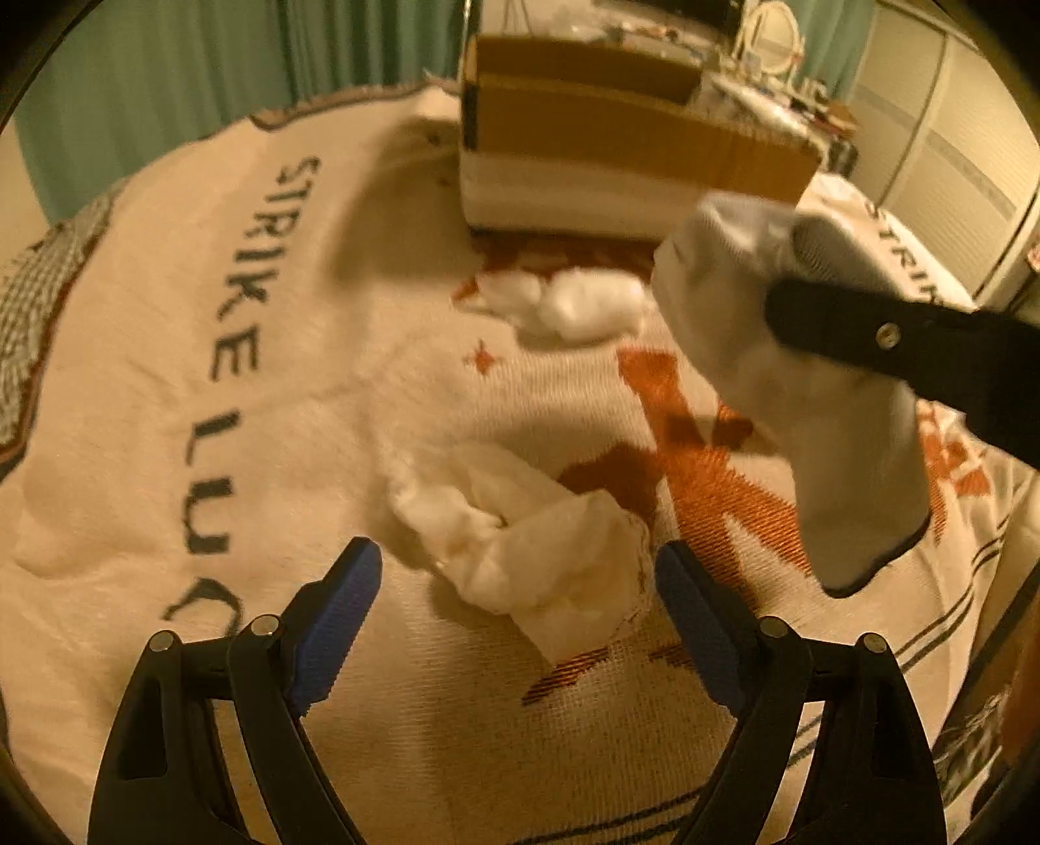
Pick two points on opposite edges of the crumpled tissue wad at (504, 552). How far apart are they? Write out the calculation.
Actual span ≈ 5.1 cm
Opposite edges: (468, 604), (556, 482)
Span in pixels = √((556 - 468)² + (604 - 482)²) = 150 px
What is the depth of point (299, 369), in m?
0.180
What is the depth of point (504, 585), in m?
0.119
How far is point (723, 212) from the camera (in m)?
0.086
